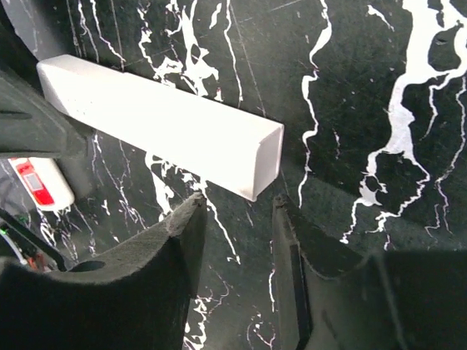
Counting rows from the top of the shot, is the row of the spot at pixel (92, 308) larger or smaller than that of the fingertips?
The row number is larger for the spot at pixel (92, 308).

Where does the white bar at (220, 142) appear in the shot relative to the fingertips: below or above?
The white bar at (220, 142) appears above the fingertips in the shot.

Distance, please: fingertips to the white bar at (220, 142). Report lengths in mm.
About 25 mm from the white bar at (220, 142).

